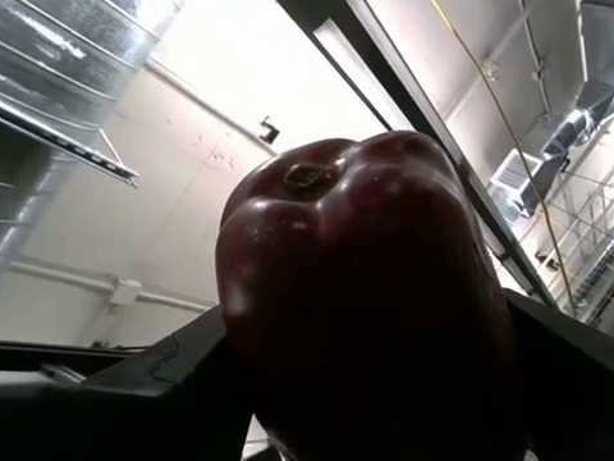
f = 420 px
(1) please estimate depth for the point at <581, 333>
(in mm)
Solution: About 73 mm from the camera.
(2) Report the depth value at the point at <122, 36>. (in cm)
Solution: 68.7 cm or so.
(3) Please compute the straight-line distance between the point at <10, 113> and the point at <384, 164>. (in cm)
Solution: That's roughly 73.0 cm.
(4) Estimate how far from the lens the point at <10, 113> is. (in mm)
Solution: It's about 635 mm away.
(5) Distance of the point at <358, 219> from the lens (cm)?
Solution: I'd estimate 6.9 cm.
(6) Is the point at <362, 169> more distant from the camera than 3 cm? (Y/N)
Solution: Y
